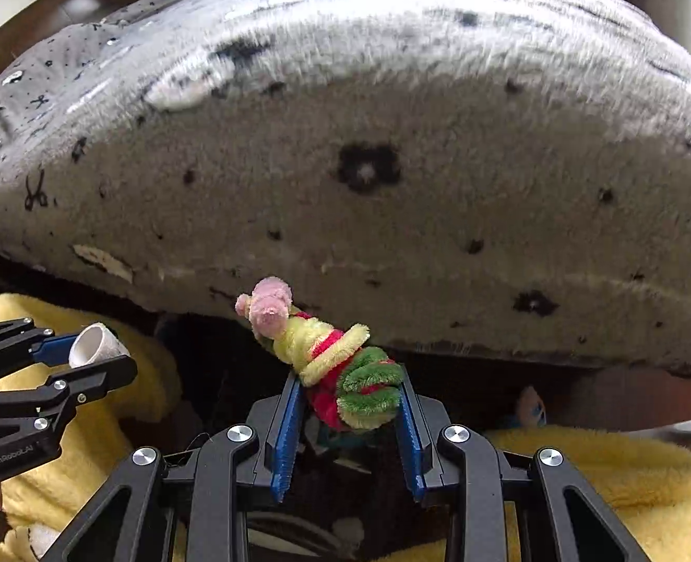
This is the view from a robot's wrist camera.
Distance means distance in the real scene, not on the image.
The straight-line distance between pixel (352, 379) and pixel (85, 362) is 16.8 cm.
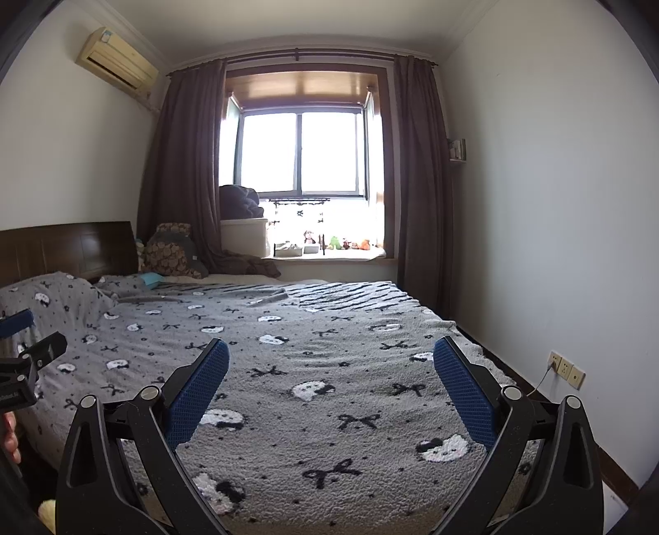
The straight-line distance between pixel (231, 101) and pixel (193, 413) is 282.7 cm.
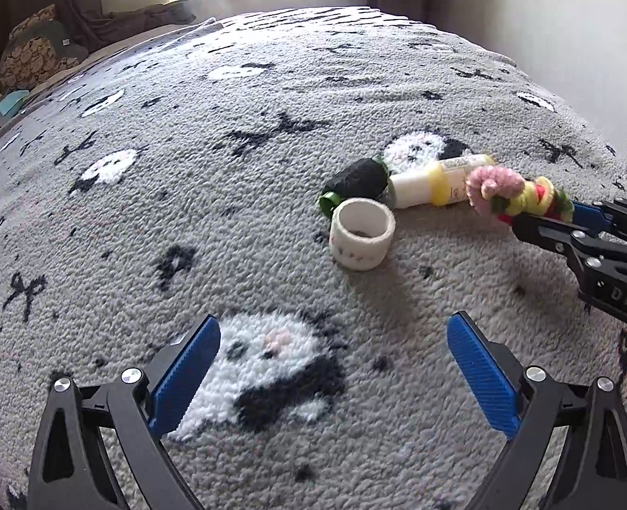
The straight-line distance between pixel (101, 189) and pixel (319, 358) is 24.3 cm.
